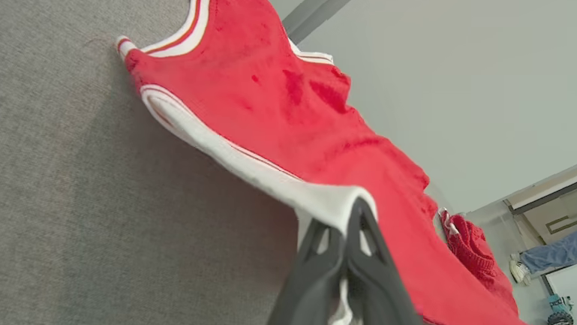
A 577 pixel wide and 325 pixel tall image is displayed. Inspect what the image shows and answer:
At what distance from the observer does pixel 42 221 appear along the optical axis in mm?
153

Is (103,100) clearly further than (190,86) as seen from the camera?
No

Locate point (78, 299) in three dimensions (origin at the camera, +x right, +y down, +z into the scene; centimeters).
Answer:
(-8.4, 5.5, 14.9)

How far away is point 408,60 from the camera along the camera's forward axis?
82.4 cm

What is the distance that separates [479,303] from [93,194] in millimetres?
340

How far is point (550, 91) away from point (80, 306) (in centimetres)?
108.8

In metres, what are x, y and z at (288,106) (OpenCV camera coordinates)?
(0.001, -0.050, 0.333)

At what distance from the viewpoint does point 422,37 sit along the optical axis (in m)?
0.783

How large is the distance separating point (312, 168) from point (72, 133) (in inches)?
6.80

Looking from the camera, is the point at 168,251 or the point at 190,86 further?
the point at 190,86

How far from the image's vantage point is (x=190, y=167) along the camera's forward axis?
0.219 metres

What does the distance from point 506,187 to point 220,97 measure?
1.216 metres

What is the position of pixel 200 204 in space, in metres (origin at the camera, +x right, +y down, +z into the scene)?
(-0.049, 0.024, 0.212)

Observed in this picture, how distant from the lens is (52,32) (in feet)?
0.645

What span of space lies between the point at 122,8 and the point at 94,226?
0.147 meters

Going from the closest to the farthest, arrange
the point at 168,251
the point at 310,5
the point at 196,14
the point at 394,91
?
the point at 168,251 → the point at 196,14 → the point at 310,5 → the point at 394,91

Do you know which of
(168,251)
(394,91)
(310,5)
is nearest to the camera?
(168,251)

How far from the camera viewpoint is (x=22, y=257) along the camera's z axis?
0.143m

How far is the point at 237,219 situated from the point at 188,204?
33 millimetres

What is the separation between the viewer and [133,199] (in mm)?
185

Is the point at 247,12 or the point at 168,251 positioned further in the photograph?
the point at 247,12

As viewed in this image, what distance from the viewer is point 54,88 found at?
7.19 inches

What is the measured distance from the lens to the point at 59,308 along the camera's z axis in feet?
0.472
